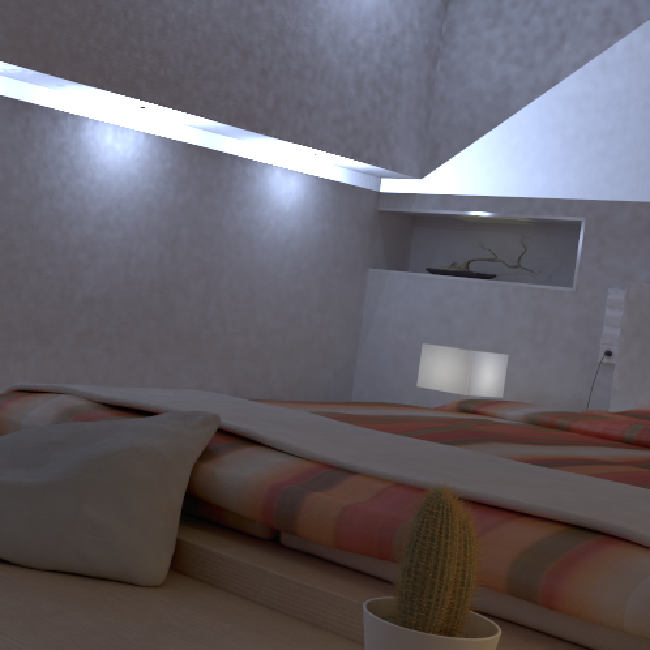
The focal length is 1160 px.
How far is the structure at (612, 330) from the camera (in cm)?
447.8
